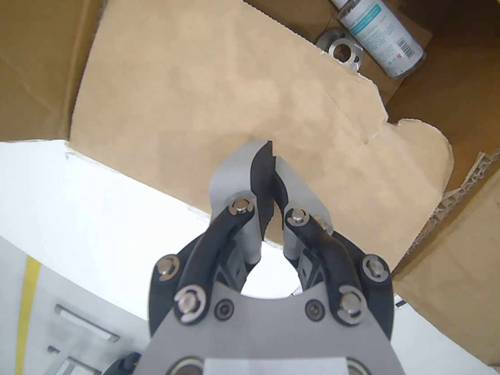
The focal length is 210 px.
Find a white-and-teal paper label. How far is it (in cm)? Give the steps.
Location: (381, 38)
Opposite edges: (356, 5), (411, 68)
Size in the image = sqrt((411 - 356)**2 + (68 - 5)**2) = 84 px
Real size ~ 8.3 cm
Depth = focal length * real size / size in the image = 210 * 8.3 / 84 = 20.8 cm
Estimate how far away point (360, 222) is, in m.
0.144
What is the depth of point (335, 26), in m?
0.231
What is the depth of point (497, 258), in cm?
12.3
